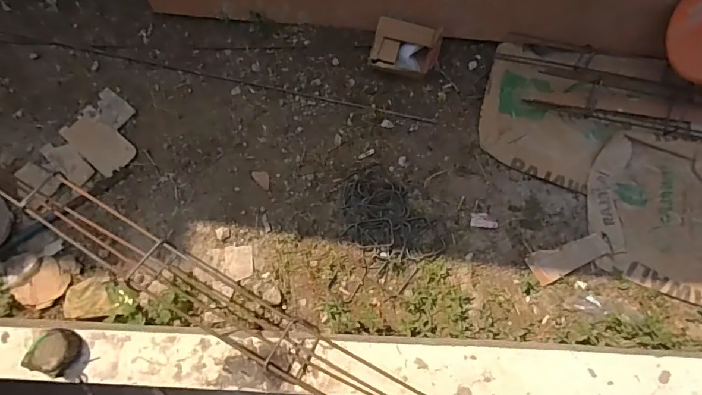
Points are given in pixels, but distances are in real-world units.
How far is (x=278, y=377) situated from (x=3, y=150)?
106.8 cm

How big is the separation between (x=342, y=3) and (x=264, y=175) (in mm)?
537

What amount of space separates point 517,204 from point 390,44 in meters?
0.556

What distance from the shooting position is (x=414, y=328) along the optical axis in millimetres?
1106

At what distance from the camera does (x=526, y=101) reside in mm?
1197

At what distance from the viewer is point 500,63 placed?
4.087ft

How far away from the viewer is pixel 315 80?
4.199 feet

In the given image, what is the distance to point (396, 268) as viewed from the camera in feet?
3.791

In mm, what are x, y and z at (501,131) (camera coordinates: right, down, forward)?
(420, -184, 1212)

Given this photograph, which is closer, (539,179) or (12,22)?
(539,179)

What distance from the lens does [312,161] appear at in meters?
1.245

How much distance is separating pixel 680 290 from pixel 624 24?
2.257 feet

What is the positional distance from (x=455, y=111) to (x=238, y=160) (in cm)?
63.3

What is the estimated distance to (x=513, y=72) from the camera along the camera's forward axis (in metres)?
1.237

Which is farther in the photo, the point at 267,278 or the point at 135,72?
the point at 135,72

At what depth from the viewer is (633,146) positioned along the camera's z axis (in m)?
1.134

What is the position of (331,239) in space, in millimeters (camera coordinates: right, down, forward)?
(-52, 112, 1197)

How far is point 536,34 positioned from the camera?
4.023ft

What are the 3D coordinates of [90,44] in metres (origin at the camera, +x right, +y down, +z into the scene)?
(-0.801, -0.472, 1.362)

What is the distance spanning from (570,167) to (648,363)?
20.85 inches
